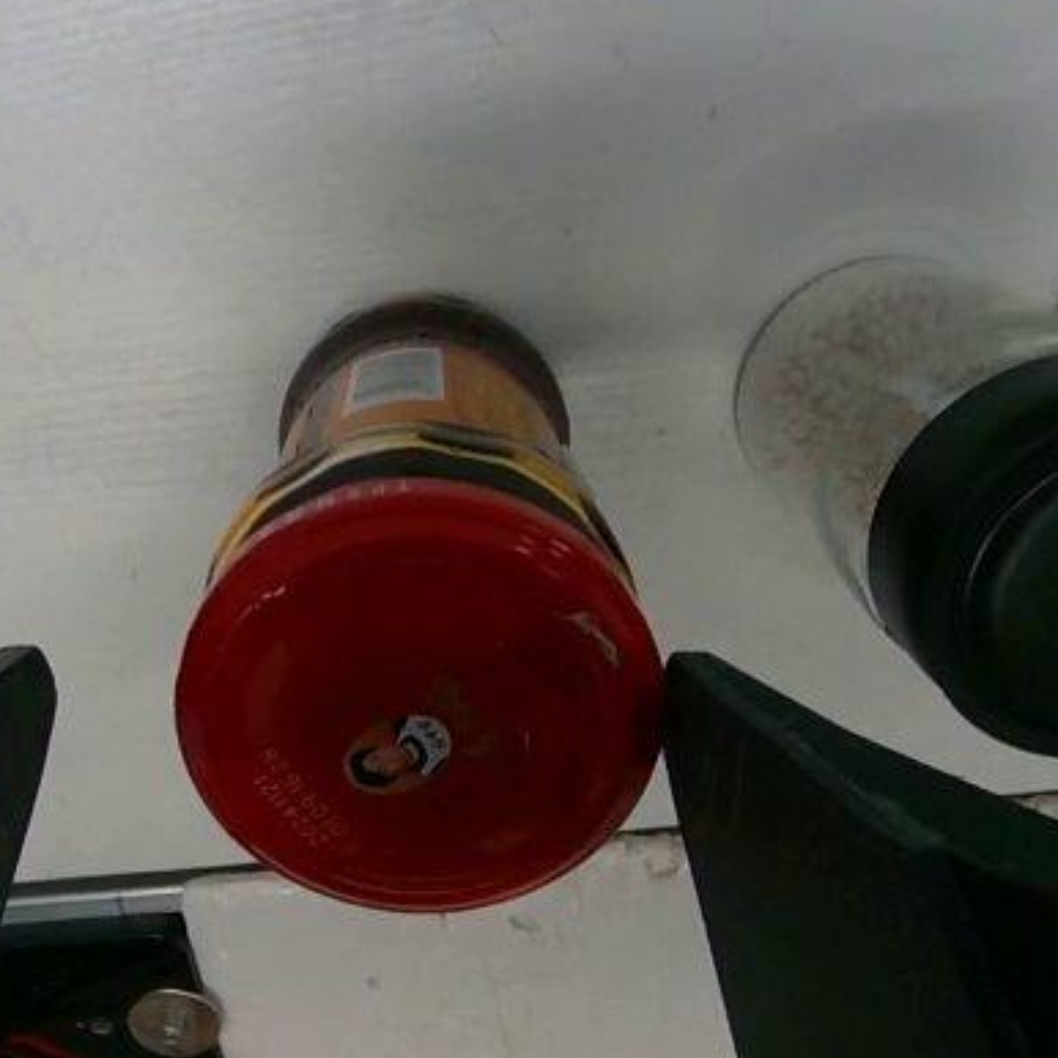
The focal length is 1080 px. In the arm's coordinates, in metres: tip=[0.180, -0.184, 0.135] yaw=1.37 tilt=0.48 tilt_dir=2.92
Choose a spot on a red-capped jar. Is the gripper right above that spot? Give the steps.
Red-capped jar: pixel (420, 683)
Where the gripper would land: (355, 670)
Gap right in the picture ≈ 0.009 m
Gap up in the picture ≈ 0.005 m
Picture right, in the arm's axes = (cos(yaw), sin(yaw)) = (cos(1.37), sin(1.37)) = (0.199, 0.980)
Picture up, in the arm's axes = (-sin(yaw), cos(yaw)) = (-0.980, 0.199)
Move = gap right · picture right + gap up · picture up = 0.009 · (0.199, 0.980) + 0.005 · (-0.980, 0.199) = (-0.003, 0.010) m
Target = tip + move = (0.180, -0.184) + (-0.003, 0.010) = (0.177, -0.174) m
Length of the move = √((-0.003)² + 0.010²) = 0.010 m
Lined up (within 0.02 m)? 0.010 < 0.02, so yes
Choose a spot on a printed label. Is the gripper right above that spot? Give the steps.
Printed label: pixel (396, 374)
Where the gripper would land: (355, 670)
Gap right in the picture ≈ 0.006 m
Gap up in the picture ≈ 0.026 m
Picture right, in the arm's axes = (cos(yaw), sin(yaw)) = (cos(1.37), sin(1.37)) = (0.199, 0.980)
Picture up, in the arm's axes = (-sin(yaw), cos(yaw)) = (-0.980, 0.199)
Move = gap right · picture right + gap up · picture up = 0.006 · (0.199, 0.980) + 0.026 · (-0.980, 0.199) = (-0.024, 0.011) m
Target = tip + move = (0.180, -0.184) + (-0.024, 0.011) = (0.156, -0.173) m
Length of the move = √((-0.024)² + 0.011²) = 0.026 m
Lined up (within 0.02 m)? 0.026 ≥ 0.02, so no
